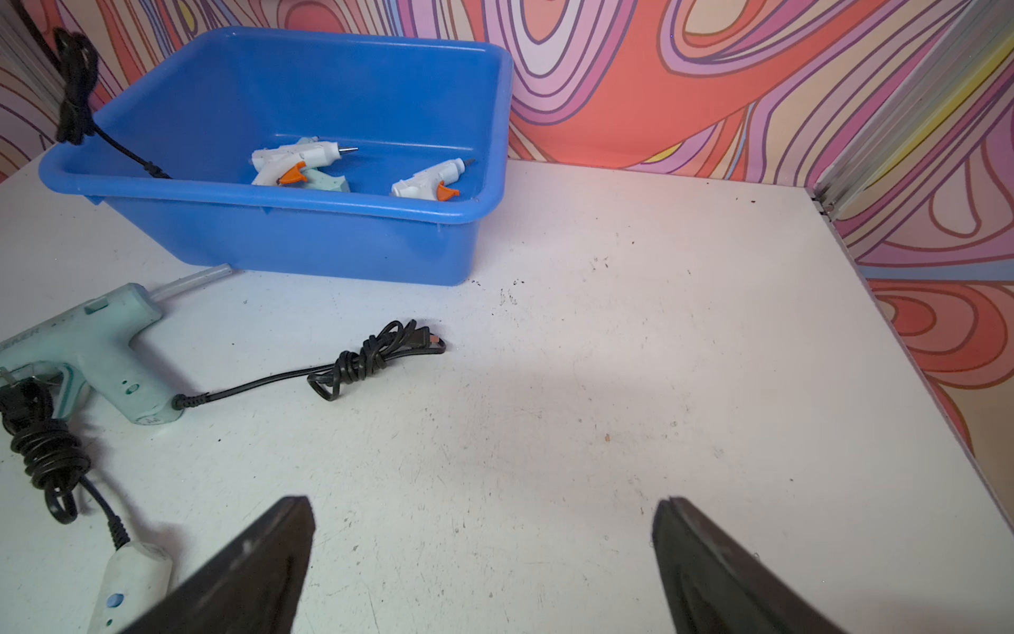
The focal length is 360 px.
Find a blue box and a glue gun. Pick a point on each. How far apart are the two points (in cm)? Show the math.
Blue box: pixel (251, 89), depth ≈ 50.2 cm
Glue gun: pixel (75, 346), depth ≈ 31.5 cm
Difference across the image ≈ 32.7 cm
Depth difference = 50.2 − 31.5 = 18.7 cm
Straight-line distance = √(difference across the image² + depth difference²) = √(32.7² + 18.7²) = 37.7 cm
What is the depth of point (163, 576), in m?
0.237
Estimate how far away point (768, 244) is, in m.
0.458
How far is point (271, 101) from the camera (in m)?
0.518
